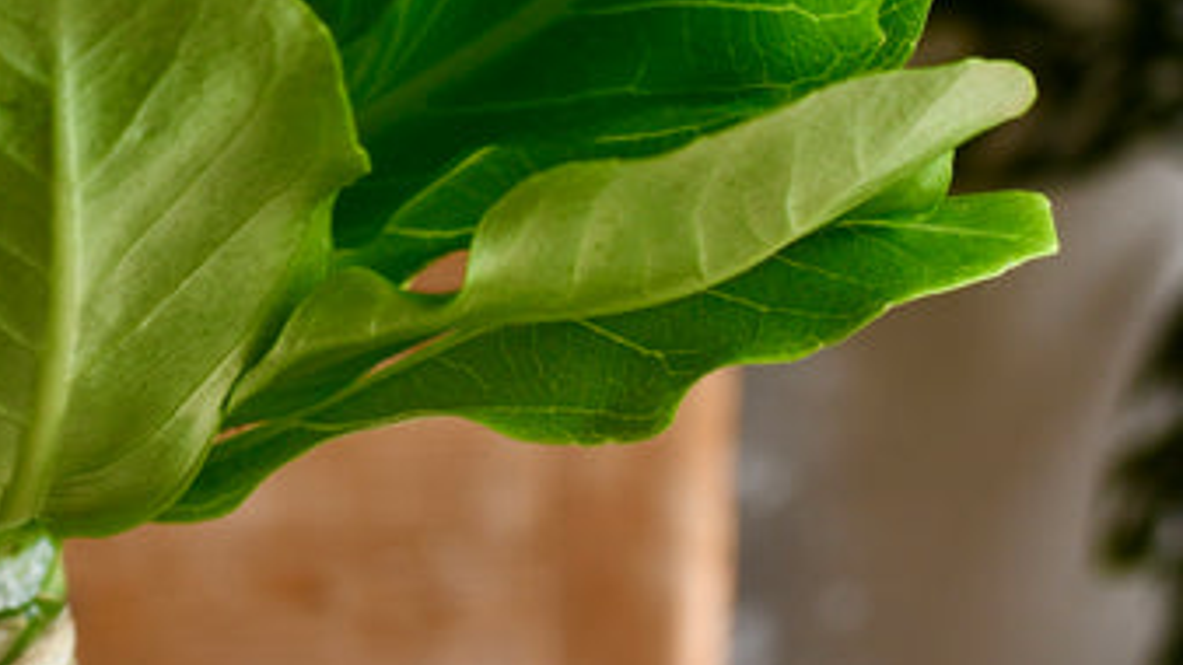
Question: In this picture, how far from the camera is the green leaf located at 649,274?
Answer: 28.1 inches

